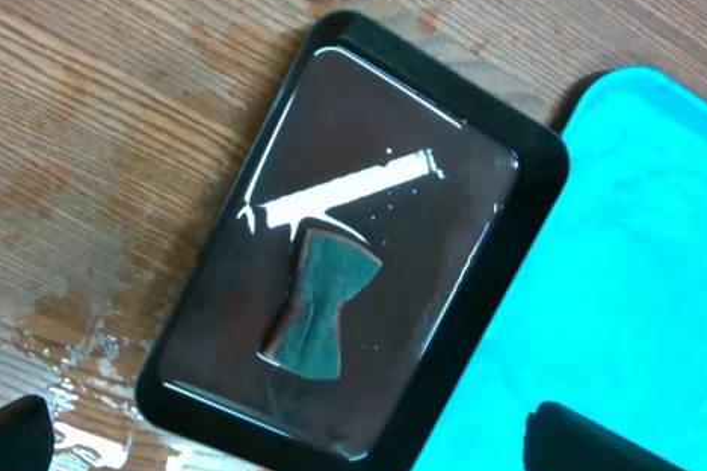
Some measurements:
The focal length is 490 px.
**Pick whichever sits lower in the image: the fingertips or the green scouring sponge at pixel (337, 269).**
the fingertips

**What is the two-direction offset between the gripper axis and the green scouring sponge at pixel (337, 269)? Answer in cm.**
right by 3.0; down by 7.4

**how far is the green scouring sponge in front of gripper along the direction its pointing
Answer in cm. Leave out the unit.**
20.1

